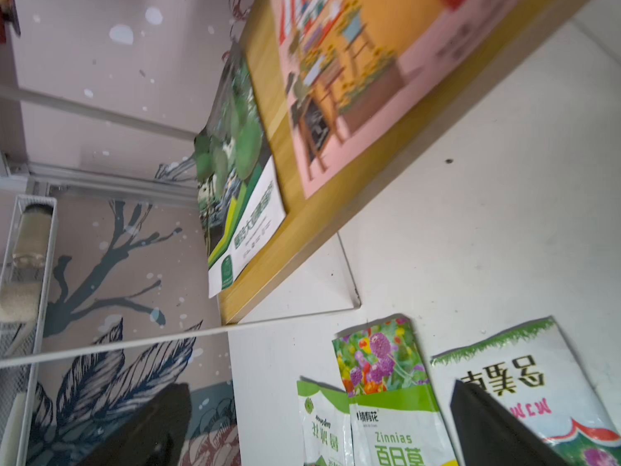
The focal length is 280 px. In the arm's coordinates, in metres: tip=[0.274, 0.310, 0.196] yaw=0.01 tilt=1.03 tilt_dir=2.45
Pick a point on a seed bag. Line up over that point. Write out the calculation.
Seed bag: pixel (405, 457)
Where the gripper would land: (515, 332)
Offset right in the picture ≈ -0.096 m
Offset up in the picture ≈ -0.121 m
Picture right, in the arm's axes = (cos(yaw), sin(yaw)) = (cos(0.01), sin(0.01)) = (1.000, 0.010)
Picture up, in the arm's axes = (-sin(yaw), cos(yaw)) = (-0.010, 1.000)
Move = offset right × picture right + offset up × picture up = -0.096 × (1.000, 0.010) + (-0.121) × (-0.010, 1.000) = (-0.095, -0.122) m
Target = tip + move = (0.274, 0.310) + (-0.095, -0.122) = (0.179, 0.188) m
Distance to move = √((-0.095)² + (-0.122)²) = 0.155 m
Lined up before the move (within 0.02 m)? 0.155 ≥ 0.02, so no
